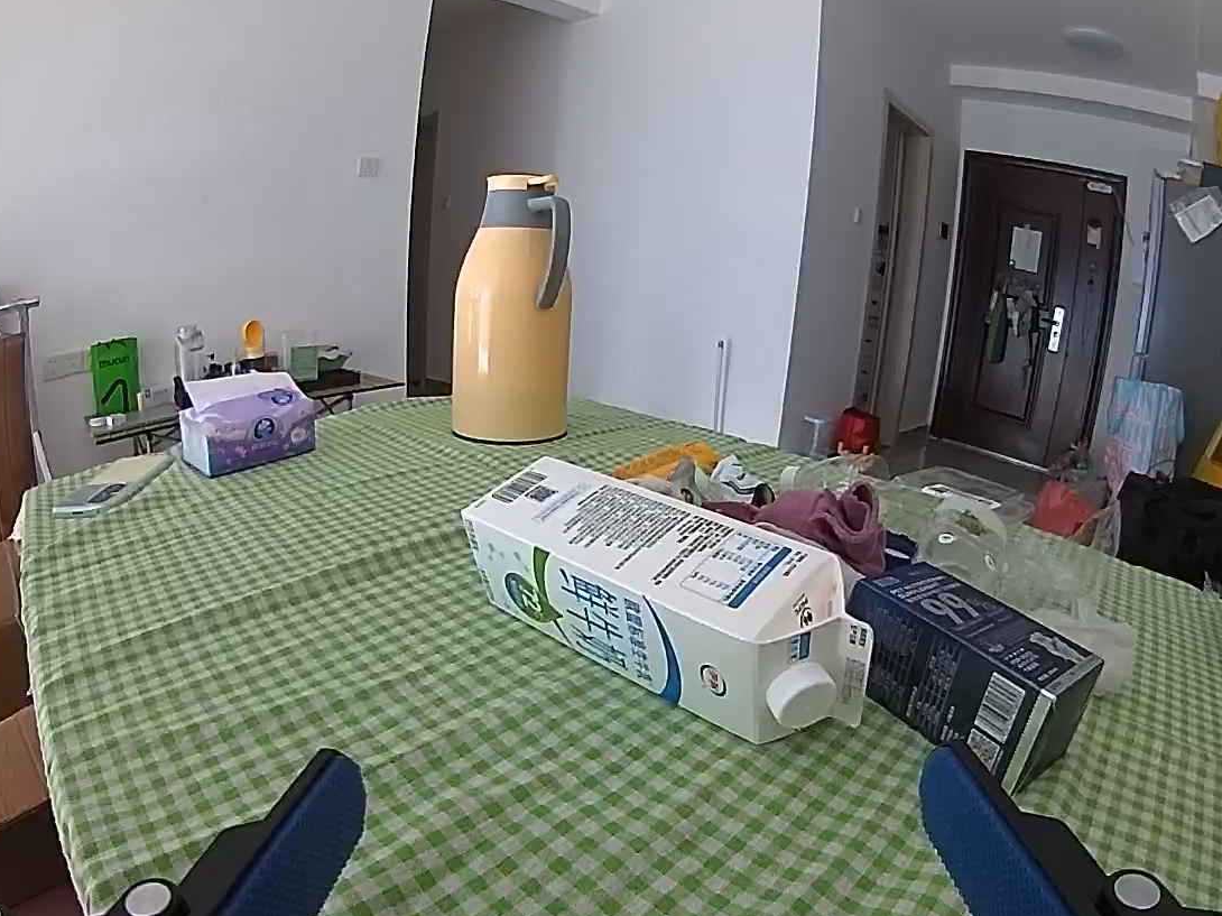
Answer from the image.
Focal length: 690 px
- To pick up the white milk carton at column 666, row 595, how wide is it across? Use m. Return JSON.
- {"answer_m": 0.09}
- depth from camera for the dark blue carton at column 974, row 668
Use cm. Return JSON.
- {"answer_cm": 30}
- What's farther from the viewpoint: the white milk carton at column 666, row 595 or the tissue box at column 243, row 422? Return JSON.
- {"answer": "tissue box"}
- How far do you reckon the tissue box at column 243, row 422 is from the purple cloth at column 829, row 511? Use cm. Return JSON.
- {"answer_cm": 57}
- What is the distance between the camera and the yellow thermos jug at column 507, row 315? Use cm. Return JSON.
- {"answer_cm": 71}
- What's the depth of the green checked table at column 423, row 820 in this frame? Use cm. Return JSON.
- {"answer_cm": 25}
